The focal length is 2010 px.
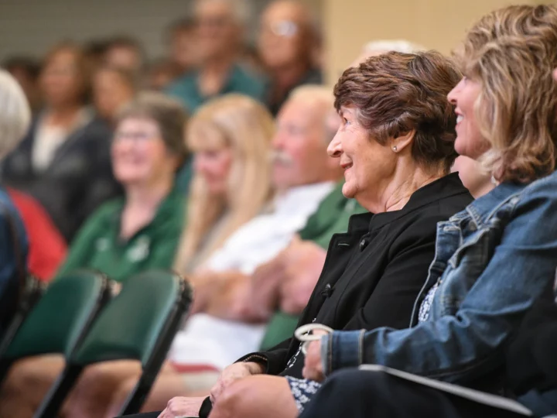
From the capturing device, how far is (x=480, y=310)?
340cm

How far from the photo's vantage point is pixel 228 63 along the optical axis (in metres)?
11.8

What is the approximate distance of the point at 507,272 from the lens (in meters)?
3.45

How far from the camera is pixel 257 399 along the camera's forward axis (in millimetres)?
3489

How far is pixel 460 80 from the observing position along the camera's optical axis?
411 cm

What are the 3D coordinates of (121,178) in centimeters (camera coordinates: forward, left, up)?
(903, 70, 14)

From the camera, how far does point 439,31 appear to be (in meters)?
8.12

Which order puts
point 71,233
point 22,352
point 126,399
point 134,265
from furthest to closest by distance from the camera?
point 71,233 → point 134,265 → point 22,352 → point 126,399

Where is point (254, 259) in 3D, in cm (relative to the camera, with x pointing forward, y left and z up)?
(738, 9, -19)

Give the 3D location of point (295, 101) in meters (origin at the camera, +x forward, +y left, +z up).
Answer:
(7.86, -0.07, 0.42)

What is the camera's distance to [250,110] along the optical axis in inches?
335

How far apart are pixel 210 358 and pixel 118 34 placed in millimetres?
12297

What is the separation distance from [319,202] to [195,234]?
5.17ft

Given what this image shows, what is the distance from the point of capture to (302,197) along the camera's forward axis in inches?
295

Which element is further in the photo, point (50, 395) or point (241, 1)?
point (241, 1)

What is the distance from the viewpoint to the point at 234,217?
8.24m

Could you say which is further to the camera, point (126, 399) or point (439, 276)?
point (126, 399)

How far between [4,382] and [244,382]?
3.03m

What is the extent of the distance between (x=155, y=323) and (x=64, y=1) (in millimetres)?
14496

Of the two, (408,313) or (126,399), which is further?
(126,399)

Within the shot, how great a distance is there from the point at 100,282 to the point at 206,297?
3.00 feet

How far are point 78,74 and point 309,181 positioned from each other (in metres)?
5.77

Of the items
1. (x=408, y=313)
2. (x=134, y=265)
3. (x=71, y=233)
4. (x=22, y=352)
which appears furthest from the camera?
(x=71, y=233)
